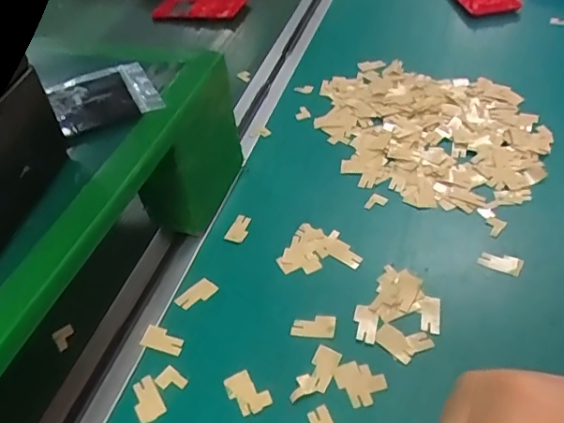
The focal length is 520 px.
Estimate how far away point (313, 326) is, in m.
0.337
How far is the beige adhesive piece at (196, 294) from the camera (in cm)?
36.4
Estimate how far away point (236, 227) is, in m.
0.406
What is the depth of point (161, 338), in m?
0.338
